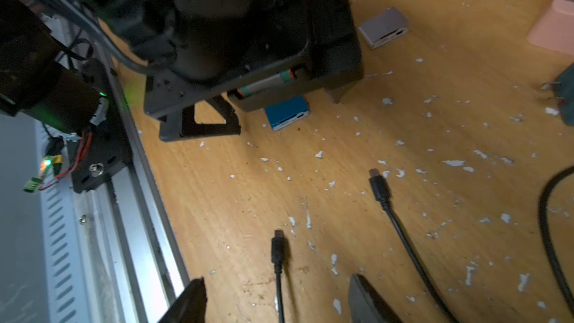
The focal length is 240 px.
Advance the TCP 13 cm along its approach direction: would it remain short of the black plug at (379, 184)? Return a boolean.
false
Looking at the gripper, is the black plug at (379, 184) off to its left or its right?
right
